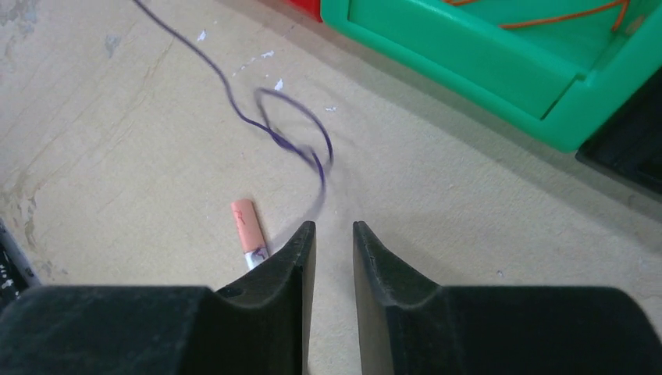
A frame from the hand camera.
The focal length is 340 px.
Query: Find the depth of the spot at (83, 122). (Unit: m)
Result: 0.256 metres
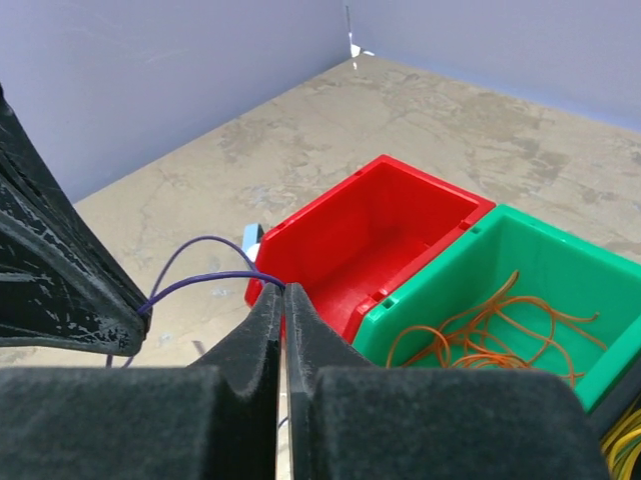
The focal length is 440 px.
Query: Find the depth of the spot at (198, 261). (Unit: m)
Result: 0.472 metres
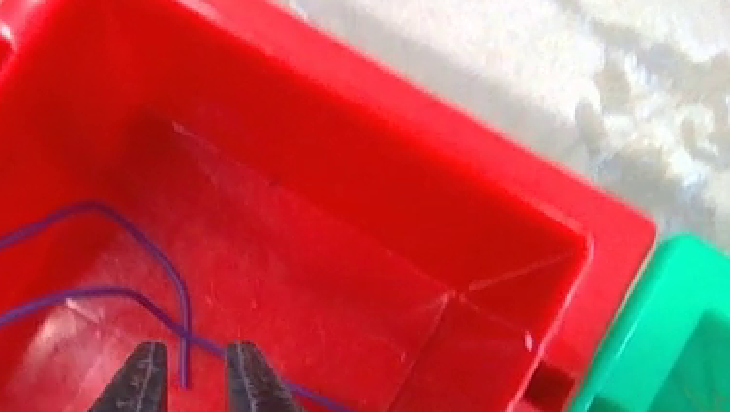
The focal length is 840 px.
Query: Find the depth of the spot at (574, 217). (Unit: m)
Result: 0.152 metres
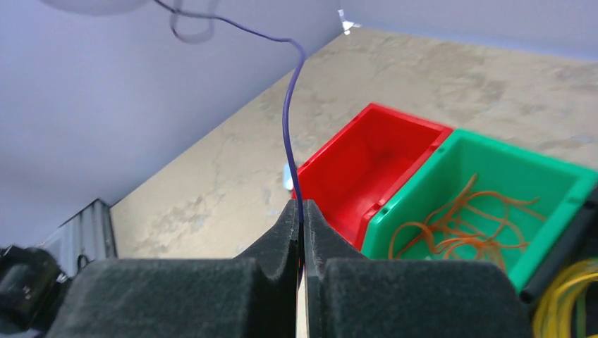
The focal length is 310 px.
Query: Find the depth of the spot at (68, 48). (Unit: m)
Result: 0.532 metres
